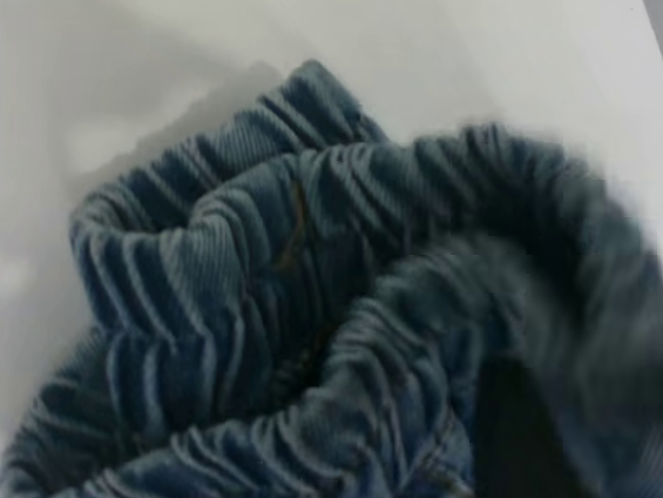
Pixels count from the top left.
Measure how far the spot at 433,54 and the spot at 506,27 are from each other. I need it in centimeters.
4.9 cm.
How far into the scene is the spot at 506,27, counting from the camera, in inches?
13.6 in.
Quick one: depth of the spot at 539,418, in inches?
4.1 in.
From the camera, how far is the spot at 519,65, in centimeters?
34.9 cm.
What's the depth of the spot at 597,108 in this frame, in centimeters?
37.7 cm.
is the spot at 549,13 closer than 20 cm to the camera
No.
